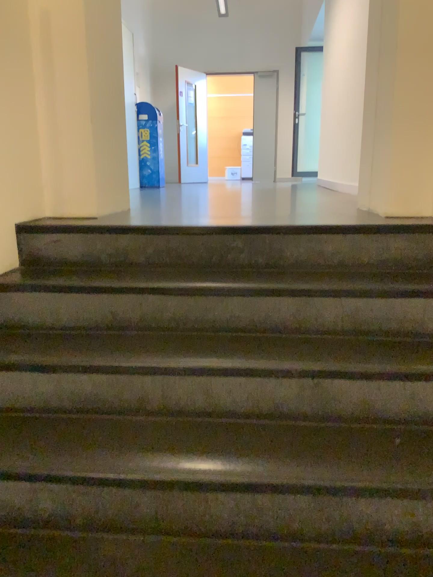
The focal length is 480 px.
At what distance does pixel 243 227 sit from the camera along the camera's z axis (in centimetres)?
182

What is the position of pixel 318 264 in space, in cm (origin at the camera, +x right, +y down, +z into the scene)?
(38, -7, 179)

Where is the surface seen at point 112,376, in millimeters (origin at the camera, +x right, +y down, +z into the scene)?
(-301, 276, 1410)

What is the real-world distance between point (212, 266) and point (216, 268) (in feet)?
0.07

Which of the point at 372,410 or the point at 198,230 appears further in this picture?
the point at 198,230

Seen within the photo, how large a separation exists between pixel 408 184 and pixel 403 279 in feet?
1.60

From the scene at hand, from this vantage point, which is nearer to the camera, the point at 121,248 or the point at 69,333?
the point at 69,333

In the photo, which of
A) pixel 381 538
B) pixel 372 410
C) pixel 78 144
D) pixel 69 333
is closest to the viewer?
pixel 381 538

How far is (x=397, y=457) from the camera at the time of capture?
1.19 metres

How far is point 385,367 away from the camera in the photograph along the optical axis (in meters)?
1.35

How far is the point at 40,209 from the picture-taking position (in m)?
2.08

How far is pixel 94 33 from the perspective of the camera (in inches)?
86.4

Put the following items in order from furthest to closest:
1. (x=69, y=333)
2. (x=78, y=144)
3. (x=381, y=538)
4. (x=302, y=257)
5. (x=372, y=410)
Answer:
(x=78, y=144), (x=302, y=257), (x=69, y=333), (x=372, y=410), (x=381, y=538)

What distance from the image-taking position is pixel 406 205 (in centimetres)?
198

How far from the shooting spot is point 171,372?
54.9 inches

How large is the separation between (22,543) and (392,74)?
6.81ft

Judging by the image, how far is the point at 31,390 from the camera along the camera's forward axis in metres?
1.44

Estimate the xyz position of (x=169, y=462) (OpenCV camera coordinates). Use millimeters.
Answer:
(-114, 441, 1180)

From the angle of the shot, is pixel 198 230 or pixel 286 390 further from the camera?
pixel 198 230

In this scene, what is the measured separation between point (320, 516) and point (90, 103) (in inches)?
72.0

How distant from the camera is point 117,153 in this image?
244cm

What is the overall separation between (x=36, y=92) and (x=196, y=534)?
181cm

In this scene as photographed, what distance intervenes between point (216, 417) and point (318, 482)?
35 centimetres
